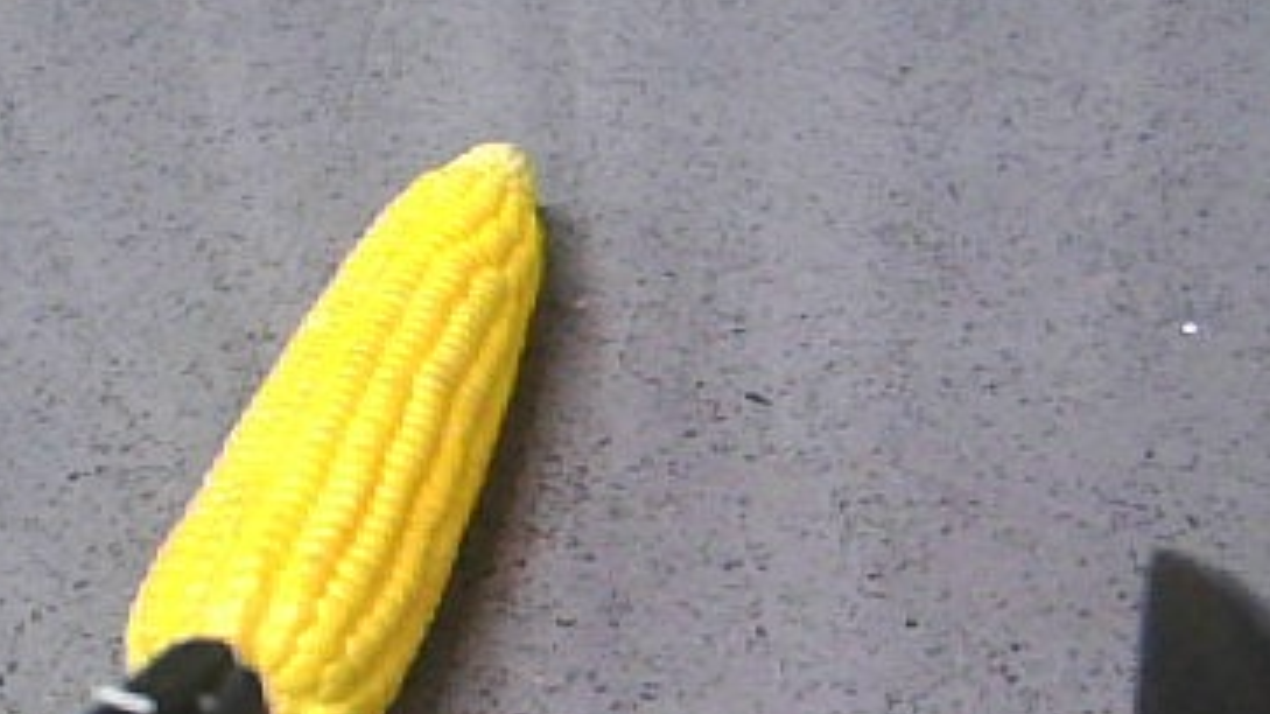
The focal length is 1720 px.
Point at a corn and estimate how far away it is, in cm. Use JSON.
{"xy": [313, 547], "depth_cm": 30.7}
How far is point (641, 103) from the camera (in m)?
0.50
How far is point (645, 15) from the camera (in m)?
0.54
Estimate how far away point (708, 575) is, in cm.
35.8
